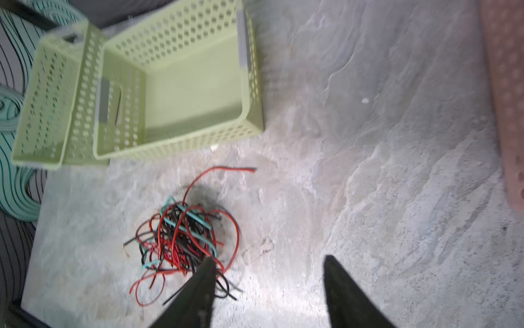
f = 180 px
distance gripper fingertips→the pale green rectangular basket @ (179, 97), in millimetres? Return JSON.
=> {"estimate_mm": 372}
